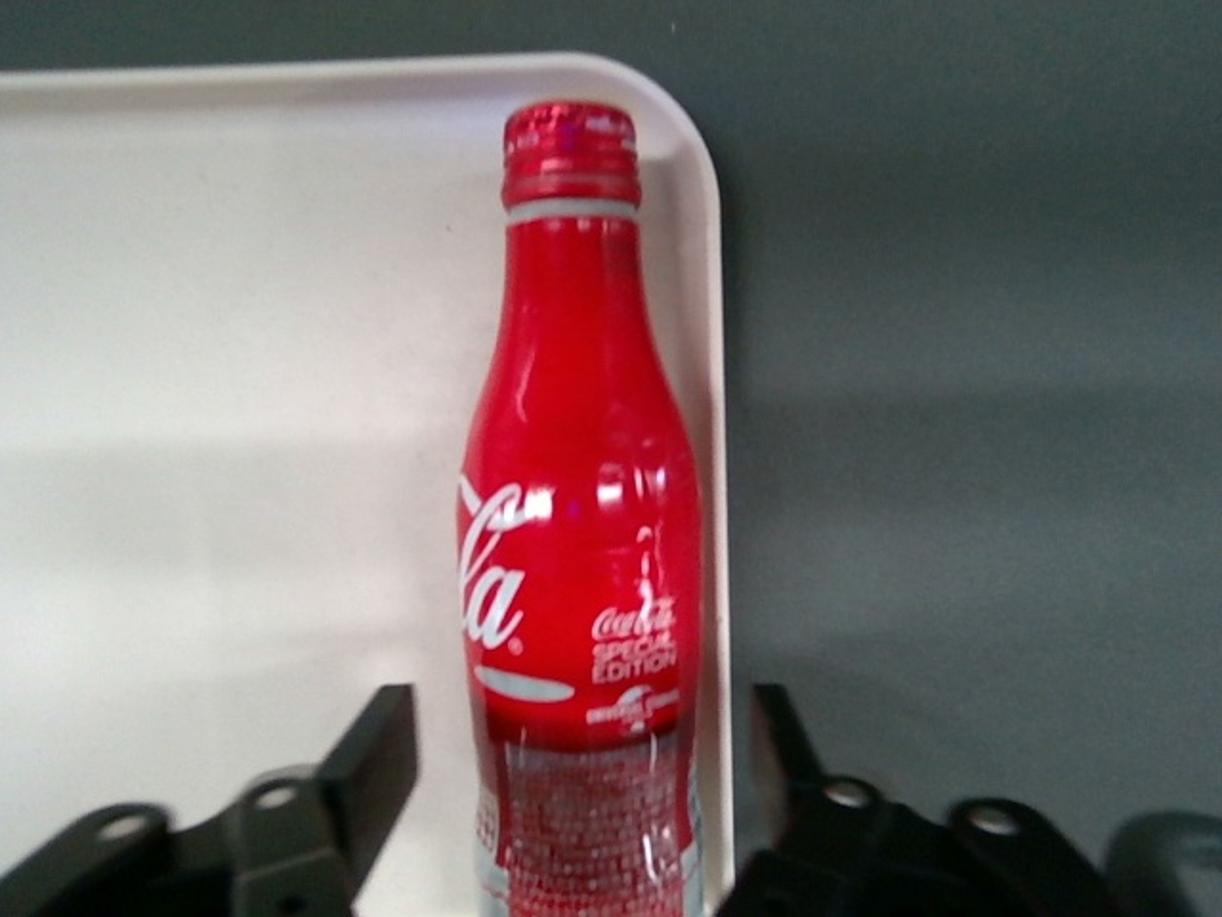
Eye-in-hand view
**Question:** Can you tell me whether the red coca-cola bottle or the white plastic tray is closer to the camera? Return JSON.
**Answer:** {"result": "red coca-cola bottle"}

